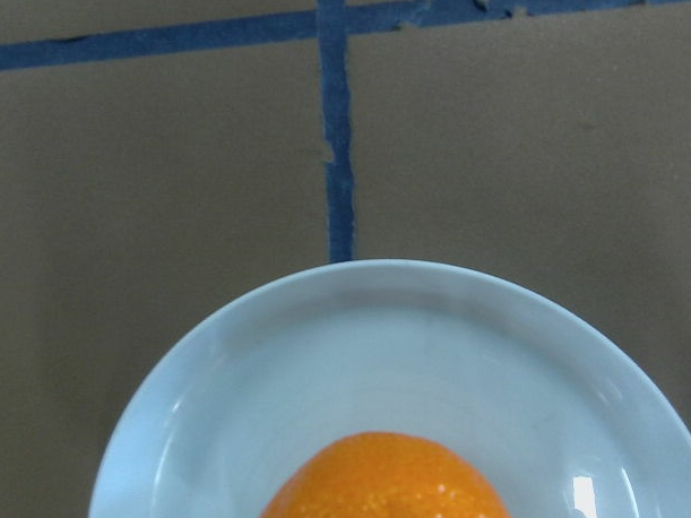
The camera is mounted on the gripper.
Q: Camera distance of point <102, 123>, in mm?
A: About 187mm
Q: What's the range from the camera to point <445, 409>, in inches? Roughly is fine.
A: About 7in
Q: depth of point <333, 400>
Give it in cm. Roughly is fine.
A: About 17cm
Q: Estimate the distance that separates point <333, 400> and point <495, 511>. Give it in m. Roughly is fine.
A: About 0.06m
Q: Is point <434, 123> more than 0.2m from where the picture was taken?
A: No
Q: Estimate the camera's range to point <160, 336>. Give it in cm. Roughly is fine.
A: About 18cm
